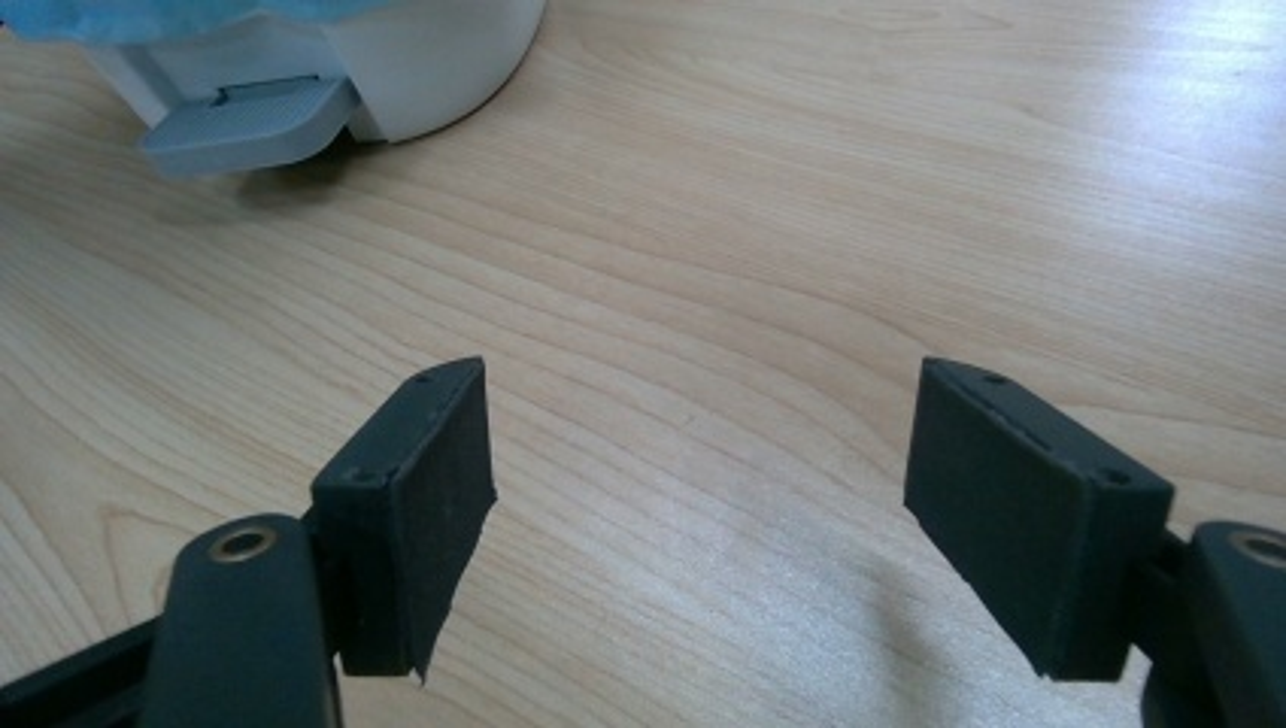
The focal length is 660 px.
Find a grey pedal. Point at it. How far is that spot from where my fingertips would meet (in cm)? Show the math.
Where the fingertips would meet: at (694, 402), depth: about 11.2 cm
Grey pedal: at (265, 125), depth: about 21.3 cm
Ahead = object depth - fingertip depth = 21.3 - 11.2 = 10.1 cm
Right of the fingertips: about -13.1 cm
Down from the fingertips: about -8.4 cm
Total distance = sqrt(ahead^2 + right^2 + down^2) = sqrt(10.1^2 + (-13.1)^2 + (-8.4)^2) = 18.6 cm
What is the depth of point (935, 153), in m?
0.20
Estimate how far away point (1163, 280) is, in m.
0.15
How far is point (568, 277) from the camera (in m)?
0.19
